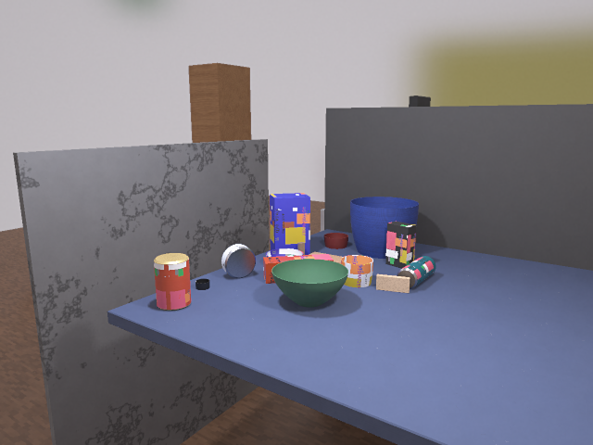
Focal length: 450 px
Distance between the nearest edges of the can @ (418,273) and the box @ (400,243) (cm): 3.4
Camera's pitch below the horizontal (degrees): 13
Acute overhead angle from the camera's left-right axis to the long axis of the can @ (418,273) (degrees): 54
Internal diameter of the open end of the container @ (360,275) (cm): 7.8
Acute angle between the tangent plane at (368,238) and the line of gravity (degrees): 11
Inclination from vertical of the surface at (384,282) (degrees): 0
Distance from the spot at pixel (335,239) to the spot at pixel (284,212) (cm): 21.2
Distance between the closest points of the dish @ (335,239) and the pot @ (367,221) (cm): 2.3
